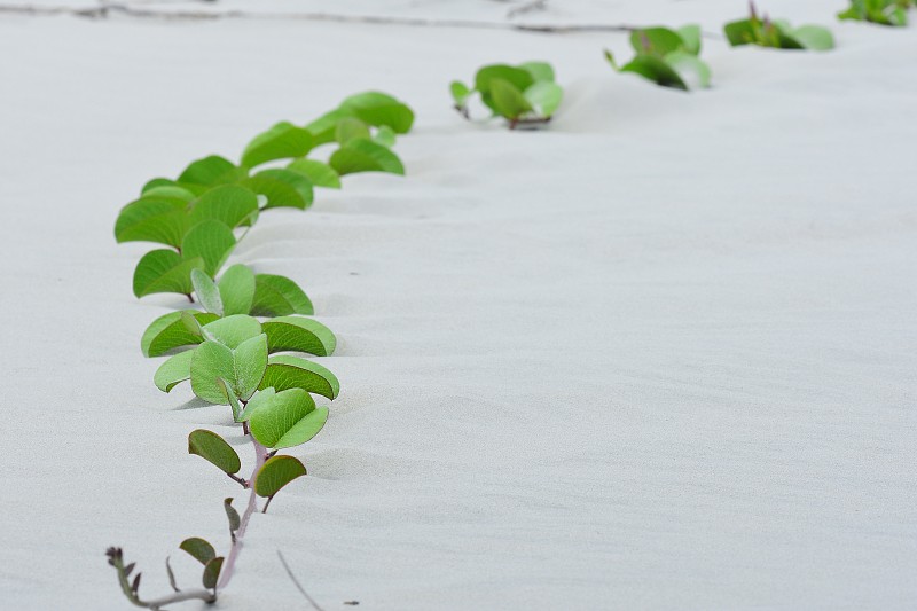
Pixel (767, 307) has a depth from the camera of 1.56 metres.
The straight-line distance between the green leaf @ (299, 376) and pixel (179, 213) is 0.42 metres.
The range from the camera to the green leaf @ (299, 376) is 1.32 metres.
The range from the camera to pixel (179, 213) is 1.68 metres.
